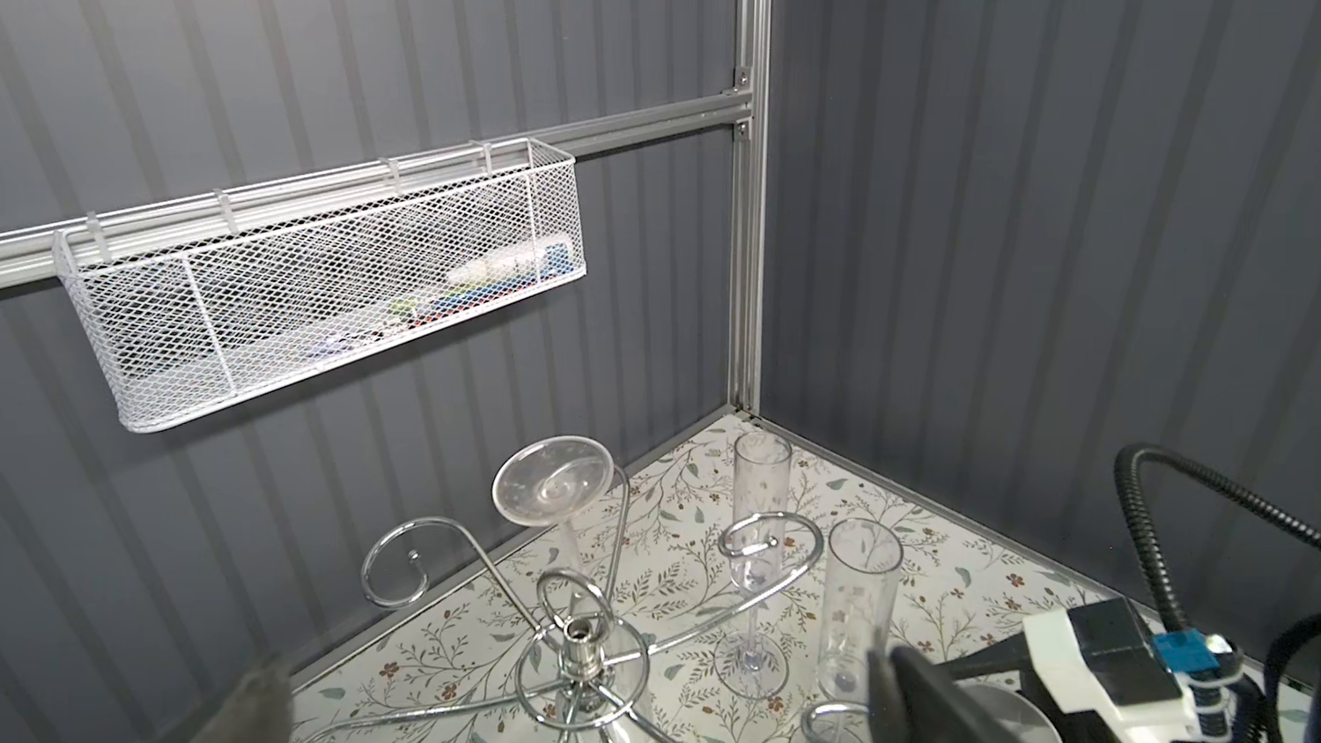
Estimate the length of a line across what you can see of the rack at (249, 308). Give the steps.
Physical size ~ 38.5 cm
Edge pixels: (85, 331), (581, 236)
Size in pixels = sqrt((581 - 85)**2 + (331 - 236)**2) = 505 px
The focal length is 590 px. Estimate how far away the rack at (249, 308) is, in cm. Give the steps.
Depth = focal length * physical size / size in pixels = 590 * 38.5 / 505 = 45.0 cm
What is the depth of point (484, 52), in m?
0.597
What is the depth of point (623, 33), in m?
0.692
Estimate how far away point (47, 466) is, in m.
0.473
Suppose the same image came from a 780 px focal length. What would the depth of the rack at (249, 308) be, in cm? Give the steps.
Depth = focal length * physical size / size in pixels = 780 * 38.5 / 505 = 59.5 cm
